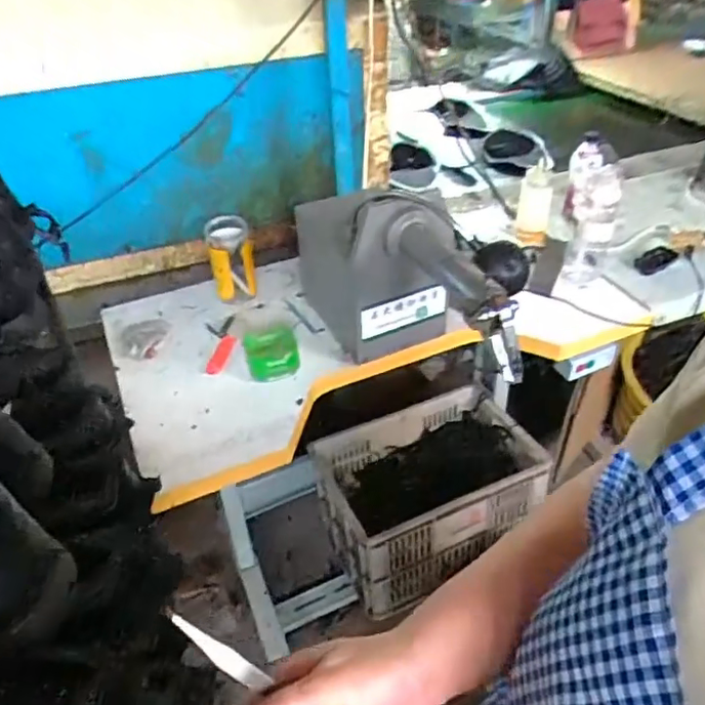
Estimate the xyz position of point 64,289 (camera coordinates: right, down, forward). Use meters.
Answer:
(-0.728, -0.159, 1.518)

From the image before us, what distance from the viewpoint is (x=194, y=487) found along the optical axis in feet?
3.231

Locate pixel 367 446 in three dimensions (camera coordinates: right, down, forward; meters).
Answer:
(0.044, 0.277, 1.776)

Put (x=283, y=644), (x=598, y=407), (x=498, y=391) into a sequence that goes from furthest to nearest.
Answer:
(x=598, y=407) → (x=498, y=391) → (x=283, y=644)

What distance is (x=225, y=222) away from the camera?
4.326 ft

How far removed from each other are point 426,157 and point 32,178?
1.431 metres

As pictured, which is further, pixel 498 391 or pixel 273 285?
pixel 498 391

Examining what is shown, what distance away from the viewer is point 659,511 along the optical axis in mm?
252

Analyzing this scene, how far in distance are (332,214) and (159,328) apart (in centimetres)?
45.3

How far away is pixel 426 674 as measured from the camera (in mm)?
367

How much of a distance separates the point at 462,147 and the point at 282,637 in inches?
69.98

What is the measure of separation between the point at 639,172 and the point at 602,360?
2.745ft

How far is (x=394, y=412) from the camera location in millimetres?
1762

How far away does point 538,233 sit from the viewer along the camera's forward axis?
1.506 metres

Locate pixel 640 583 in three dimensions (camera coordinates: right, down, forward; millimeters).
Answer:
(118, 95, 247)

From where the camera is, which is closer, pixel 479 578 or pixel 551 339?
pixel 479 578

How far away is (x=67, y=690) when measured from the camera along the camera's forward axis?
1.807 ft

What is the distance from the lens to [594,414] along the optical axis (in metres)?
1.926

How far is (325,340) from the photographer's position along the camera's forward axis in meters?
1.216

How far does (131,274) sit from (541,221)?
106.0cm

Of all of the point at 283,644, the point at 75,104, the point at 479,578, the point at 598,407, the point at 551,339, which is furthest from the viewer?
the point at 598,407

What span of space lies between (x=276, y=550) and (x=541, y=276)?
3.672 feet

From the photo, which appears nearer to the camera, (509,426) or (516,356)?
(516,356)
